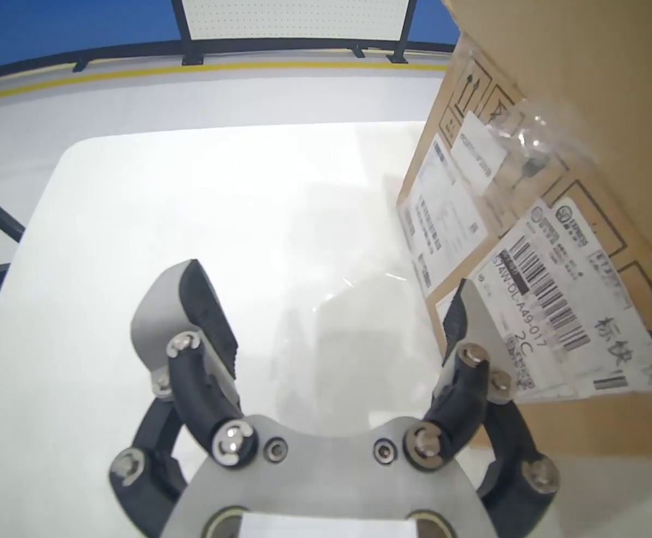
What's the distance to point (364, 78) from the camera position? In mm, please. Leave out the unit.
1744

What's the depth of point (523, 432) in this frame? In mm, please. Leave out the unit.
70

Which is closer to the camera if you compare point (120, 407) and point (508, 167)?
point (508, 167)

